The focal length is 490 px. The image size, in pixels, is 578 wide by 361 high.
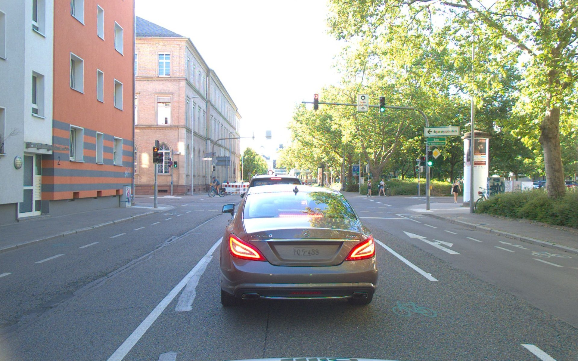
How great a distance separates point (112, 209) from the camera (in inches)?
918

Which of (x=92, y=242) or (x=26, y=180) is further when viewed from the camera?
(x=26, y=180)

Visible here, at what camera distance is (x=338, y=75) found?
155ft

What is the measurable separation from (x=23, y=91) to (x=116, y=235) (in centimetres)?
589

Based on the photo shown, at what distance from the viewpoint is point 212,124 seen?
194 feet

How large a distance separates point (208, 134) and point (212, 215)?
3639 cm

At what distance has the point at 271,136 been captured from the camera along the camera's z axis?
47.9m

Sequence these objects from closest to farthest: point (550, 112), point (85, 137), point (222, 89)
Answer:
point (550, 112) < point (85, 137) < point (222, 89)

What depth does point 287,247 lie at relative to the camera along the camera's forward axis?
5072mm

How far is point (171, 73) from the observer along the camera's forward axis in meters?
44.2

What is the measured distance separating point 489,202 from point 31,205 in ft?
60.1

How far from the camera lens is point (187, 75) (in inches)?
1777

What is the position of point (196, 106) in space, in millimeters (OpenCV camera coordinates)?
(-9985, -6994, 49906)

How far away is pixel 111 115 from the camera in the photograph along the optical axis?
2377cm

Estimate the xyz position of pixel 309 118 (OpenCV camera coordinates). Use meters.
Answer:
(2.23, -8.18, 70.60)

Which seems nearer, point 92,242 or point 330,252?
point 330,252

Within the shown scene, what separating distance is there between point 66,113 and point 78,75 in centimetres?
250

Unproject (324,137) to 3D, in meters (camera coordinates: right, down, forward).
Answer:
(4.58, -5.65, 71.31)

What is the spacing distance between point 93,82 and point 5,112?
7060 millimetres

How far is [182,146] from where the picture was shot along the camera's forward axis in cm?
4410

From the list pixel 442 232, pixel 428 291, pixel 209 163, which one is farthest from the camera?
pixel 209 163

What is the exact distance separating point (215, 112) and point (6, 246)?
5243cm

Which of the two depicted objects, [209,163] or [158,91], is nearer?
[158,91]
